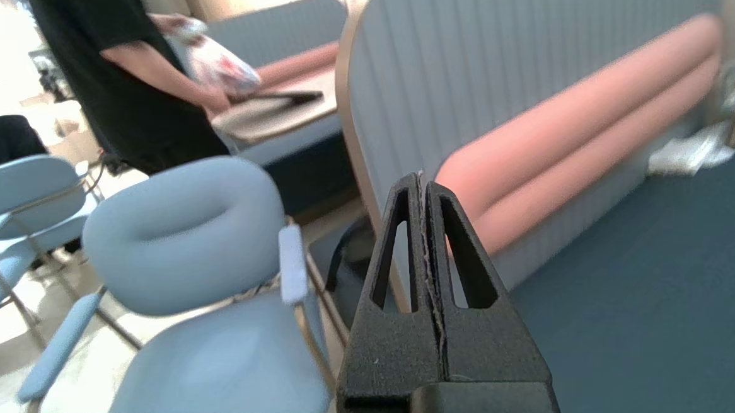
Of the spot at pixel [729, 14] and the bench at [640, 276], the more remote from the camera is the spot at pixel [729, 14].
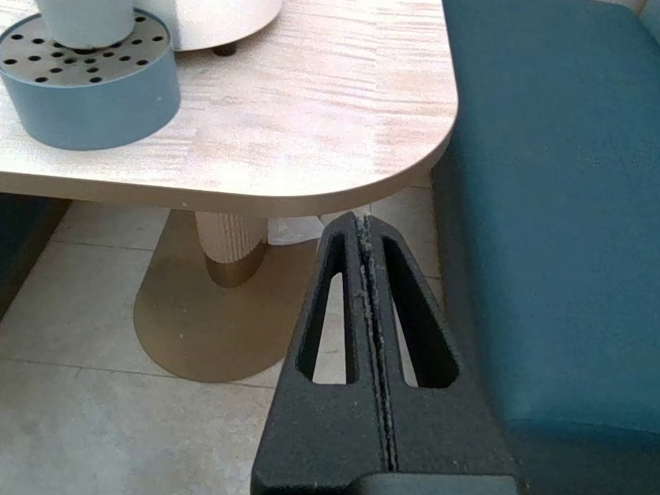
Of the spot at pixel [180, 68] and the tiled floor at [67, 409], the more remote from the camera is the tiled floor at [67, 409].
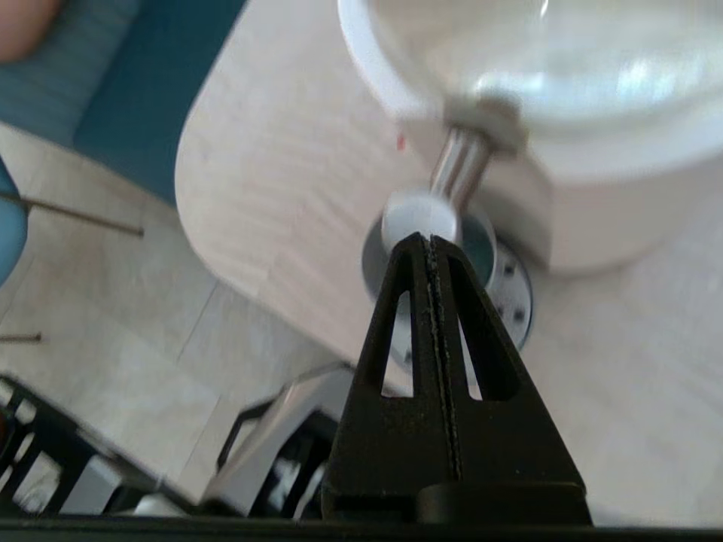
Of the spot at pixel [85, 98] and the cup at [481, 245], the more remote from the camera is the spot at pixel [85, 98].
